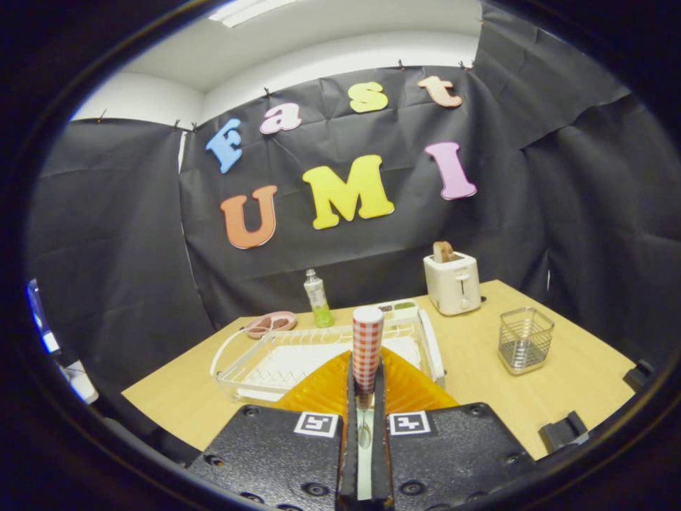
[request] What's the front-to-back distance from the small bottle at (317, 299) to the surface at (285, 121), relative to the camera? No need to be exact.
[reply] 0.21 m
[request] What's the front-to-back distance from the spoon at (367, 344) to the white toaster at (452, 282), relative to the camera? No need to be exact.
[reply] 0.47 m
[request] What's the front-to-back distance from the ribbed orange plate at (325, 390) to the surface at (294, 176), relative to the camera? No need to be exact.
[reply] 0.88 m
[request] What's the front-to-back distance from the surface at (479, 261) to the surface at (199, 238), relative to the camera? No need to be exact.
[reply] 0.14 m
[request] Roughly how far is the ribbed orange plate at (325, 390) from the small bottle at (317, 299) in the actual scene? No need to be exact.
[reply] 0.65 m
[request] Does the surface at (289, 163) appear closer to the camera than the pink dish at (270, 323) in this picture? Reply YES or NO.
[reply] NO
